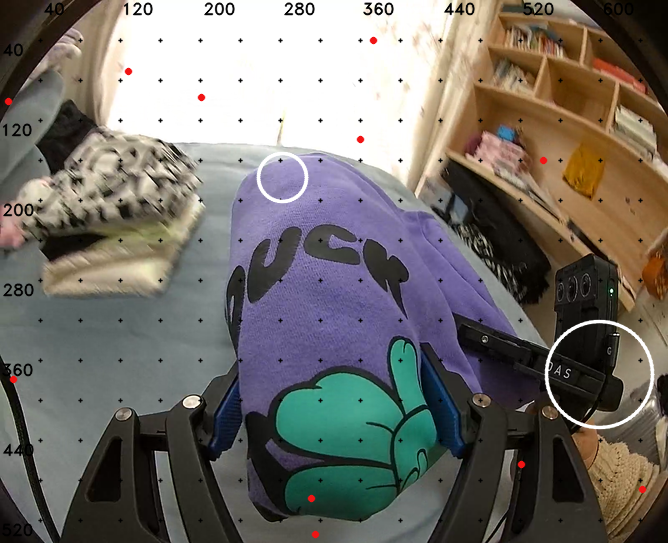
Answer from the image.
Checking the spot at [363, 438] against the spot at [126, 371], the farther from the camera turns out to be the spot at [126, 371].
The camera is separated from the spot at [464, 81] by 0.939 metres.
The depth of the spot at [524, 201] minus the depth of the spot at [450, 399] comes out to 0.702 metres.
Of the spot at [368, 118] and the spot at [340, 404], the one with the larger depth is the spot at [368, 118].
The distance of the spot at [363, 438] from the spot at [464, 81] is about 1.606 metres.
